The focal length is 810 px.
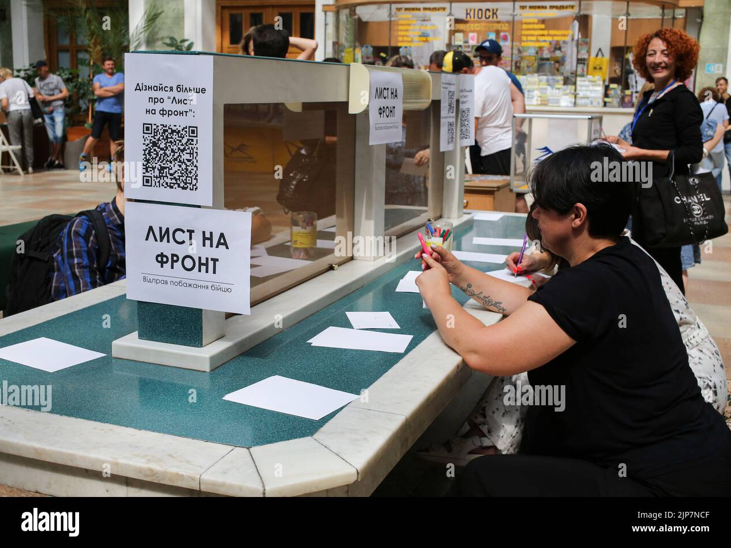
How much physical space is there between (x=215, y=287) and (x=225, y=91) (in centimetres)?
50

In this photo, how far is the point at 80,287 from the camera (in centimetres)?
335

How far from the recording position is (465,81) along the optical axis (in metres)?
4.36

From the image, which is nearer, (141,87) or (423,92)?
(141,87)

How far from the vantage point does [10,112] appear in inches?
541

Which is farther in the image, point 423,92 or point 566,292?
point 423,92

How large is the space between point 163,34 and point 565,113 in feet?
26.4

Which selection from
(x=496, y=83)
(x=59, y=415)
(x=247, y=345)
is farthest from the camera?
(x=496, y=83)

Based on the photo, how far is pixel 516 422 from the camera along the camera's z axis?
2625 mm

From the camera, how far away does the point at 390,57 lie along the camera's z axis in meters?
13.7

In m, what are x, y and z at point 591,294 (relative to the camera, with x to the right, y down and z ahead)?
(0.56, 0.05, 2.01)

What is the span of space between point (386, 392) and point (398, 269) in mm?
1437

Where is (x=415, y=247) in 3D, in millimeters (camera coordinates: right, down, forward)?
(229, -120, 3697)

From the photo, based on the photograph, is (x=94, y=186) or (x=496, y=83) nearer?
(x=496, y=83)

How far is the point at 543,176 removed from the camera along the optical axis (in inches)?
84.8

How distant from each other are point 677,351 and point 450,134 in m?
2.34

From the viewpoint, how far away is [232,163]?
230 cm

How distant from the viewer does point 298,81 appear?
2465mm

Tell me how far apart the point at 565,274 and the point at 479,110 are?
5.06 m

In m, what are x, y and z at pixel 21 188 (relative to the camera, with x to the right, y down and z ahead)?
(-5.15, -1.28, 12.07)

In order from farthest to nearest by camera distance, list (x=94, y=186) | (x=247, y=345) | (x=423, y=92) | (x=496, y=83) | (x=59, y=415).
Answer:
(x=94, y=186), (x=496, y=83), (x=423, y=92), (x=247, y=345), (x=59, y=415)

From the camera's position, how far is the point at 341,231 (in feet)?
10.7

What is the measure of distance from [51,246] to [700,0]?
12515mm
